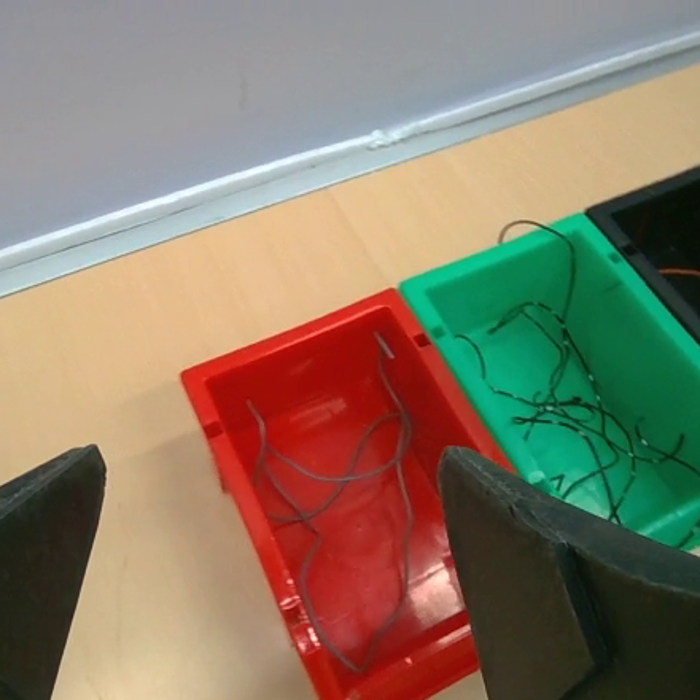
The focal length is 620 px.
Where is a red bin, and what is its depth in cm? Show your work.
Location: (282, 338)
Edges: (298, 326), (457, 680)
Apparent size = sqrt((457 - 298)^2 + (680 - 326)^2) = 388 px
True size ≈ 18.0 cm
Depth = focal length * true size / apparent size = 620 * 18.0 / 388 = 28.8 cm
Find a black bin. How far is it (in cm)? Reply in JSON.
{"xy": [680, 207], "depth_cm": 38.1}
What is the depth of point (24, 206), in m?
0.41
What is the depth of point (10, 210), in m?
0.41
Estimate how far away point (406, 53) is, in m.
0.44
